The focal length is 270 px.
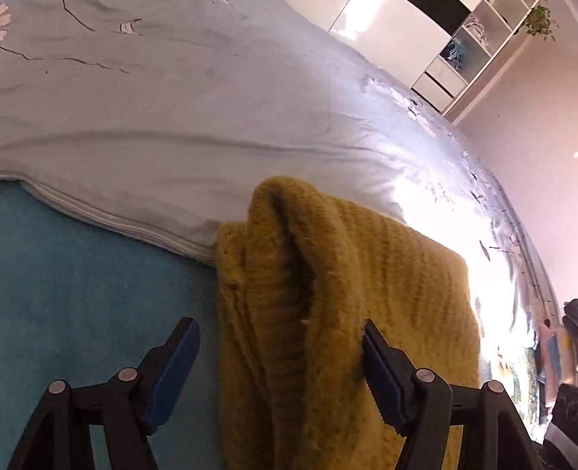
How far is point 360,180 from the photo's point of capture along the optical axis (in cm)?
27.3

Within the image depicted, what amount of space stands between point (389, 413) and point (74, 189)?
0.186 m

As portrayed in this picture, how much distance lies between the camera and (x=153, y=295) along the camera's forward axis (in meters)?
0.124

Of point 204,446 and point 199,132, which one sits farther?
point 199,132

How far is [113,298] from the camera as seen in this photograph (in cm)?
11.2

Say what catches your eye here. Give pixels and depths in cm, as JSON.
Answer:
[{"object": "pale flowered duvet", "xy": [183, 98], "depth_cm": 22.0}, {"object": "teal blanket", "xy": [54, 292], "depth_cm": 9.6}, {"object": "mustard sweater", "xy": [377, 292], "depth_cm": 13.3}]

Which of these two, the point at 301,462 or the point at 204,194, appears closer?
the point at 301,462

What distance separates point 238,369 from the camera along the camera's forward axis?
11.2cm

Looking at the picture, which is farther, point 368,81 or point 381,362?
point 368,81

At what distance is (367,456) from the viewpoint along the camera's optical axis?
0.083 m

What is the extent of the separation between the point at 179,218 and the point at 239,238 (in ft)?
0.127

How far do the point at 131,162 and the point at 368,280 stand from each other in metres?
0.160

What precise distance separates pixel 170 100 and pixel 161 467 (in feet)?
0.885

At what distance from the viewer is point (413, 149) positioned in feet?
1.463

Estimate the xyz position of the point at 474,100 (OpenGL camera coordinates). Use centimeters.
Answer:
(234.2, 171.6, -247.7)

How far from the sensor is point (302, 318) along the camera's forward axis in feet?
0.358

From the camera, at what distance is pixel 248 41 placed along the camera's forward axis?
42.9 centimetres

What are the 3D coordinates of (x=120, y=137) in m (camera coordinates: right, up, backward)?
(-0.116, 0.071, -0.153)
